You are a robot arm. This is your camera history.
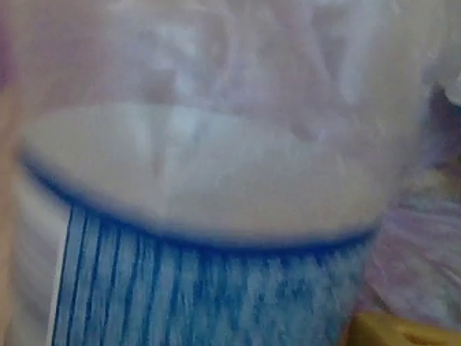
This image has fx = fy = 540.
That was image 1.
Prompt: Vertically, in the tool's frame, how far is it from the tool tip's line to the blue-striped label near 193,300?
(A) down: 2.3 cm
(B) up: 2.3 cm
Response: B

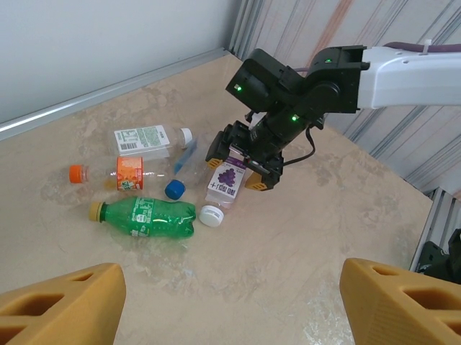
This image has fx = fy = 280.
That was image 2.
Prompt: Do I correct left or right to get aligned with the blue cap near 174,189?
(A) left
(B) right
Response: A

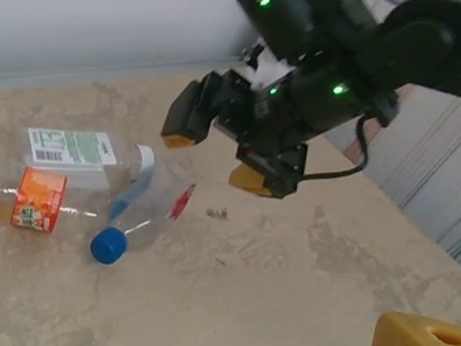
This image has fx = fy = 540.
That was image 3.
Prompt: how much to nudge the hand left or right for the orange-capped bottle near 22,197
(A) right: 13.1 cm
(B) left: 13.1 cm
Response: B

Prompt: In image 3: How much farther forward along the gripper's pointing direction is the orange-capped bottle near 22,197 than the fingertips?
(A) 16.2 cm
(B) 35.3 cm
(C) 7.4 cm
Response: B

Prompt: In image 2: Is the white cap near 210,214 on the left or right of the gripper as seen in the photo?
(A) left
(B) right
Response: A

